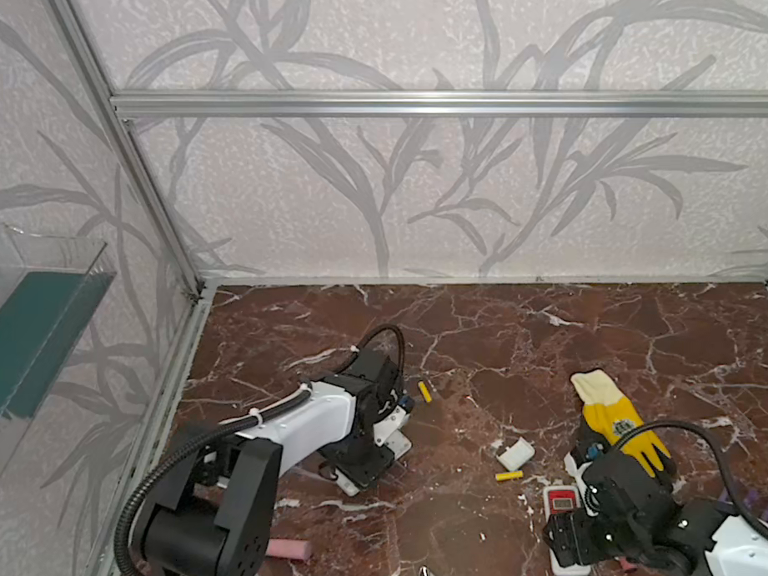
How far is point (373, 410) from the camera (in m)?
0.748
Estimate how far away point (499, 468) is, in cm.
98.6
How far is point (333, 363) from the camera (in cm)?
112.2
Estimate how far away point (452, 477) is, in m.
0.976
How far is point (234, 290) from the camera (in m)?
1.253
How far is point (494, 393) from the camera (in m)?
1.086
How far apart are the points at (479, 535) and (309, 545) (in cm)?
24.7
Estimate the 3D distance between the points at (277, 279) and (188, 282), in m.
0.173
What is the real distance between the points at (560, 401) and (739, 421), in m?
0.302
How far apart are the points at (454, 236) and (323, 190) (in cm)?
26.5
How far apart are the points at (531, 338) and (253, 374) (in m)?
0.514
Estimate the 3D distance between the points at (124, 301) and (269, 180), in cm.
32.6
